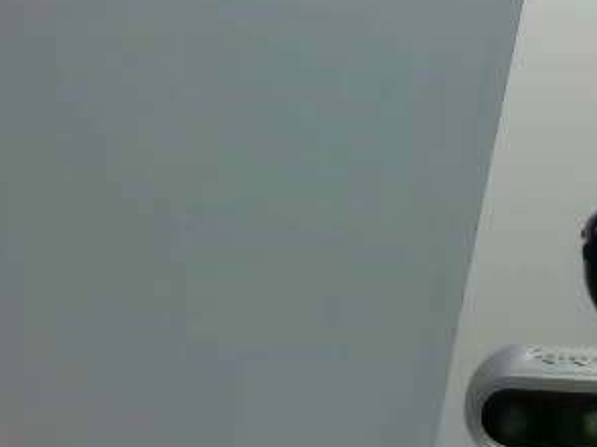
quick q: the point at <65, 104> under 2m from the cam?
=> yes
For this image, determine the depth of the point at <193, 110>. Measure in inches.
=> The range from the camera to the point at <193, 110> is 34.8in.
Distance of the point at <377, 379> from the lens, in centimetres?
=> Measured from the camera, the point at <377, 379> is 85.1cm away.
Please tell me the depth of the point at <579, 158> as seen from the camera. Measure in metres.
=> The distance between the lens and the point at <579, 158> is 2.927m.
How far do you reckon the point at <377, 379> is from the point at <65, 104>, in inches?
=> Measured point to point, the point at <377, 379> and the point at <65, 104> are 11.7in apart.
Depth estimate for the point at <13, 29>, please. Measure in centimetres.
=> The point at <13, 29> sits 89.8cm from the camera.
